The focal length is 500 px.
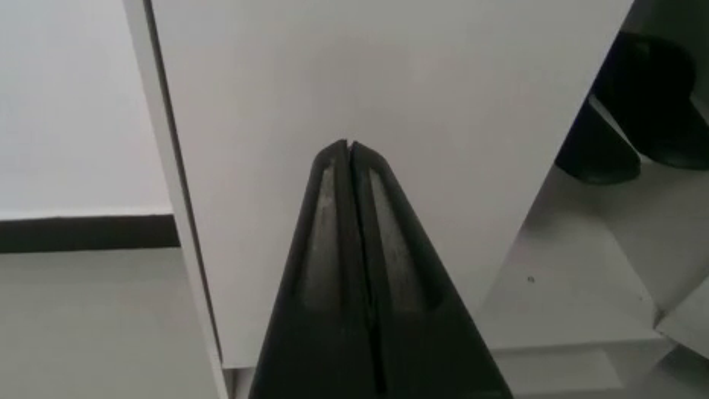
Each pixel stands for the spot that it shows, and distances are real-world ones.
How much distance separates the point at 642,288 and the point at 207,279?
1.726ft

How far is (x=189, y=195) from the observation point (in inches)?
11.58

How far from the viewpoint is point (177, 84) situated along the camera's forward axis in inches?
9.15

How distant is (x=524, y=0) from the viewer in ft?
0.79

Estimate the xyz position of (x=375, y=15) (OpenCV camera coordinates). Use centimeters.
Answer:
(0.9, -8.5, 22.9)

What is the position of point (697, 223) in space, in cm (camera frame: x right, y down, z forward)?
(35.3, 2.4, 54.5)

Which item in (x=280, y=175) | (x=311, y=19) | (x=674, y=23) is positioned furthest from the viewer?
(x=674, y=23)

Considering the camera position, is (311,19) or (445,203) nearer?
(311,19)

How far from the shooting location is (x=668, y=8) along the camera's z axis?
0.57 meters

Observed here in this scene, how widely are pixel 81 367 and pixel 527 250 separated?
1.947 ft

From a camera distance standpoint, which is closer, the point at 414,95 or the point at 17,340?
the point at 414,95

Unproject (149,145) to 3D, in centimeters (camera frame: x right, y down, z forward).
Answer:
(-26.3, -6.9, 61.2)

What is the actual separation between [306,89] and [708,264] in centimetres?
49.1

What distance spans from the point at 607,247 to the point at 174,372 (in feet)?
1.91

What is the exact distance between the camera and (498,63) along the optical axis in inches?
10.43

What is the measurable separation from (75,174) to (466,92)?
0.56 m

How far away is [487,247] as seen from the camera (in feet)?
1.29

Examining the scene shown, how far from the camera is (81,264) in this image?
714mm

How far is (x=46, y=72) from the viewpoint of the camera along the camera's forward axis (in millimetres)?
518

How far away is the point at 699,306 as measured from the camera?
54.1 cm

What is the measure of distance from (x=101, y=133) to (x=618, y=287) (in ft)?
2.16

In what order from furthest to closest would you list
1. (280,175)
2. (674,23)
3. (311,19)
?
(674,23)
(280,175)
(311,19)

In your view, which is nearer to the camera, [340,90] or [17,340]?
[340,90]
